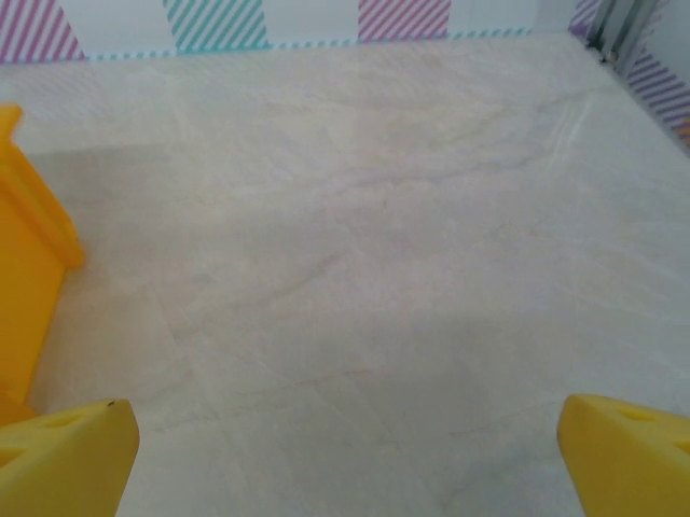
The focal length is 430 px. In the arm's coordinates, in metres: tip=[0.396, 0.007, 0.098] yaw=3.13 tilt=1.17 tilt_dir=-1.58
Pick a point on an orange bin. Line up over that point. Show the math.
Orange bin: at (27, 269)
Spot straight below the gripper: (347, 502)
Error right in the picture ≈ -0.143 m
Error up in the picture ≈ 0.085 m
Picture right, in the arm's axes = (cos(yaw), sin(yaw)) = (cos(3.13), sin(3.13)) = (-1.000, 0.012)
Picture up, in the arm's axes = (-sin(yaw), cos(yaw)) = (-0.012, -1.000)
Move = error right × picture right + error up × picture up = -0.143 × (-1.000, 0.012) + 0.085 × (-0.012, -1.000) = (0.142, -0.087) m
Target = tip + move = (0.396, 0.007) + (0.142, -0.087) = (0.538, -0.080) m
Distance to move = √(0.142² + (-0.087)²) = 0.167 m
Lined up before moving (within 0.02 m)? 0.167 ≥ 0.02, so no
